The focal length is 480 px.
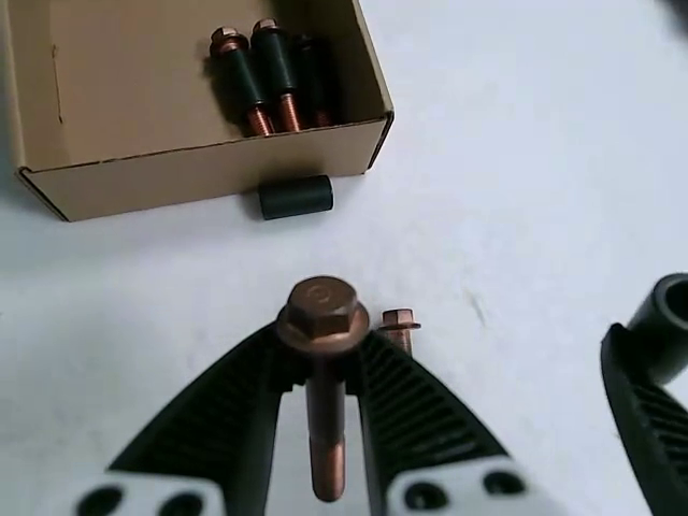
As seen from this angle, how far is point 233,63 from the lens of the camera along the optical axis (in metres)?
0.32

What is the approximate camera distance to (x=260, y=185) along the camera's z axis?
0.29m

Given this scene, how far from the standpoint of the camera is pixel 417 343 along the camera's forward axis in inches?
10.80

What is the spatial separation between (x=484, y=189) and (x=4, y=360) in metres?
0.29

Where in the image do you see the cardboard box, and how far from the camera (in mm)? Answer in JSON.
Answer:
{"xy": [204, 173], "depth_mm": 267}

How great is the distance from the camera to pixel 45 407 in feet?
0.80

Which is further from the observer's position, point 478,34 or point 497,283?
point 478,34

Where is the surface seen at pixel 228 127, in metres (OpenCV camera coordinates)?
(-0.077, -0.086, 0.321)

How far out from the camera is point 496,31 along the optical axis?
36.9 centimetres

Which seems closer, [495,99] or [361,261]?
[361,261]

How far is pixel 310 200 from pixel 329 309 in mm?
178

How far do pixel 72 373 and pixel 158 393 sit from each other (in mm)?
45

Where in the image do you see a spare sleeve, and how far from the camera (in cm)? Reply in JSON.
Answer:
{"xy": [297, 198], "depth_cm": 28.5}

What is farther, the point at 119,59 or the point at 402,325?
the point at 119,59

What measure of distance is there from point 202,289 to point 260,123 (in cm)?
11.4

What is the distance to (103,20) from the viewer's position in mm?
339

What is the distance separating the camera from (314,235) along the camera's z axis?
0.958ft

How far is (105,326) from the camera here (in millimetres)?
261

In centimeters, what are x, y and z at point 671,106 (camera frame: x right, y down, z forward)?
(24.2, -11.2, 35.9)

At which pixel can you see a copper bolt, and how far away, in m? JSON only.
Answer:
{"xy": [321, 386], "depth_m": 0.123}
